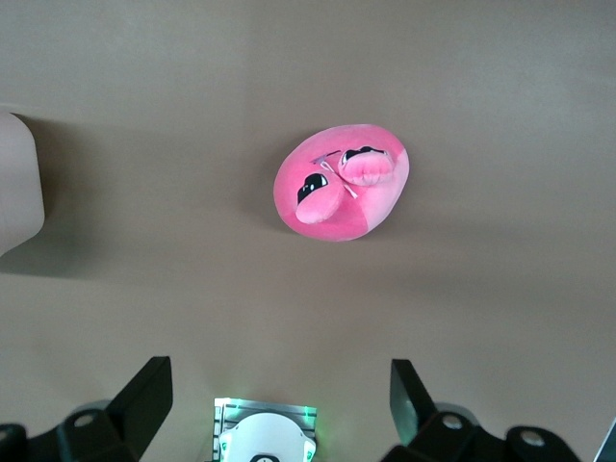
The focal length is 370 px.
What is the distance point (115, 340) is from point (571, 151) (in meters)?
0.81

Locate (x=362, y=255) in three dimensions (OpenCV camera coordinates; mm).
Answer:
(85, 38, 612)

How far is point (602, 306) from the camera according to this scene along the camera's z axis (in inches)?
25.16

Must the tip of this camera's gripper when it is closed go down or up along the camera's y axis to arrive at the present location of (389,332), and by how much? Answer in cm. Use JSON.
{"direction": "down", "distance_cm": 11.7}

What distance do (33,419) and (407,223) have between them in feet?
2.63

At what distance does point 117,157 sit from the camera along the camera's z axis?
22.16 inches

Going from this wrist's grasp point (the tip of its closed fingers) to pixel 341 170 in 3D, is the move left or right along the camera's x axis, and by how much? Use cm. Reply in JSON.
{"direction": "right", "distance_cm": 4.3}

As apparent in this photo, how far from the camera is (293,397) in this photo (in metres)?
0.70

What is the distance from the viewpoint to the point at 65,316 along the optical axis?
65.0cm

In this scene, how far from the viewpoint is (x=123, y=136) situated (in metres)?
0.55

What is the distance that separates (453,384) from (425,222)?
1.069 ft

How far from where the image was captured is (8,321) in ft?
2.14

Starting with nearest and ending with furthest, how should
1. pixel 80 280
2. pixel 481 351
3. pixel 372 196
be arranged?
1. pixel 372 196
2. pixel 80 280
3. pixel 481 351

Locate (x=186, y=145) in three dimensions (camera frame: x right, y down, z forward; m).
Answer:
(-0.186, -0.130, 0.557)

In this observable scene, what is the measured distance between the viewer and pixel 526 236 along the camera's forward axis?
1.969 feet

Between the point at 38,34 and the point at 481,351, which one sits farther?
the point at 481,351

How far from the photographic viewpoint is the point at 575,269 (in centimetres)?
61.8

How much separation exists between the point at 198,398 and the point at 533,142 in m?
0.72

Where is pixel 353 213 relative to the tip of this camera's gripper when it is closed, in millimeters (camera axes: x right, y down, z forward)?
(61, -82, 269)

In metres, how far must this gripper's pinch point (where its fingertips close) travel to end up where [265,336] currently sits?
0.52

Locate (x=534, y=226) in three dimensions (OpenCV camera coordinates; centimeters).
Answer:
(36.1, -0.9, 59.5)

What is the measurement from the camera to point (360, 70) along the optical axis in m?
0.52

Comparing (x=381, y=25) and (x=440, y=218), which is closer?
(x=381, y=25)

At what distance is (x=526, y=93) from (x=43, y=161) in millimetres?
727

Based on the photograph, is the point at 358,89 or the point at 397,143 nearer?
the point at 397,143

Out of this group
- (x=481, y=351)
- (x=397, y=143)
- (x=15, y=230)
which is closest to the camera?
(x=397, y=143)

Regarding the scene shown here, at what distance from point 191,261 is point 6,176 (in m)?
0.27
